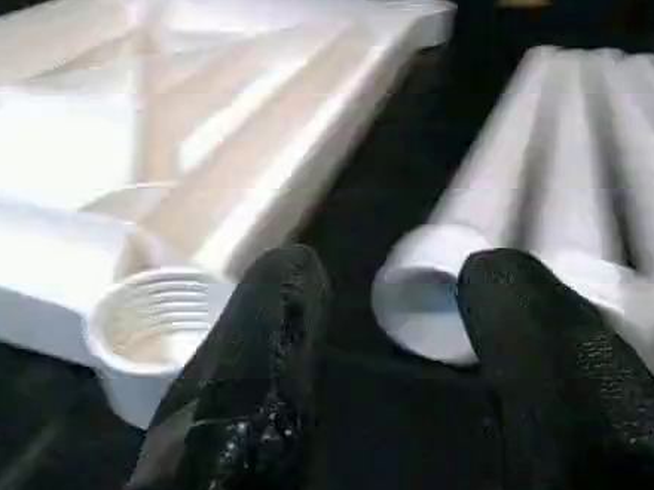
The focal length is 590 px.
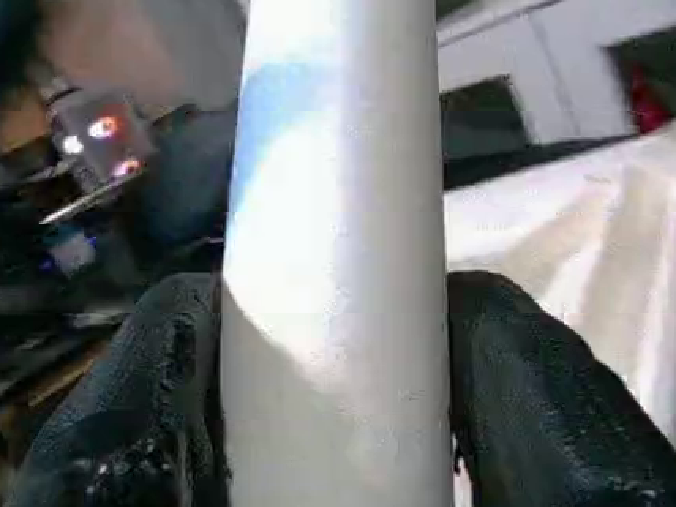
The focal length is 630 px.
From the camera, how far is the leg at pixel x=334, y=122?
~3.8 inches.
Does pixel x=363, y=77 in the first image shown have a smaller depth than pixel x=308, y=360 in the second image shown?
No.
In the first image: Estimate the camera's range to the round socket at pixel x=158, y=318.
~7.7 inches.
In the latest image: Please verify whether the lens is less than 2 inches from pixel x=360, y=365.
No.
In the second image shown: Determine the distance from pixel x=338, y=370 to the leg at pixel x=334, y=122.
~1.5 inches.
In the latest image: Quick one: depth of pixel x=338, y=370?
~3.3 inches.
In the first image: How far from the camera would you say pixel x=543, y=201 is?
~9.9 inches.
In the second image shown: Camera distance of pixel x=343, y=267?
~3.5 inches.
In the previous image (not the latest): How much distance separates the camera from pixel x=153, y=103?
~15.0 inches.
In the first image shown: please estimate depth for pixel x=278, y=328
~3.2 inches.
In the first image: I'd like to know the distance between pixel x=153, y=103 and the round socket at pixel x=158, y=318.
~8.9 inches.
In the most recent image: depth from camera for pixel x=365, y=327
~3.3 inches.
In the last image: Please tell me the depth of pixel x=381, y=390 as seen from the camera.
~3.3 inches.
